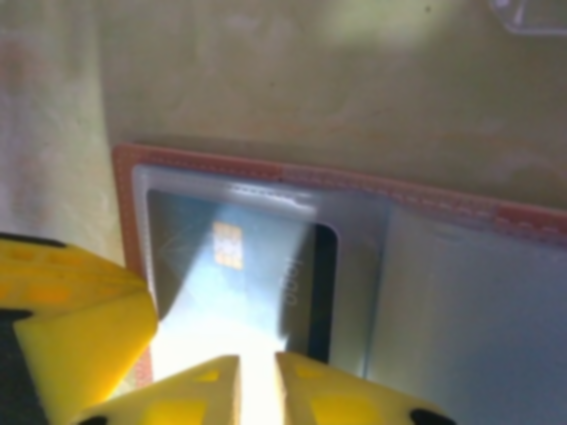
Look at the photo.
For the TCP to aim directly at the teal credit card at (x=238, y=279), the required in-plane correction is 0.5 centimetres left and 1.6 centimetres up.
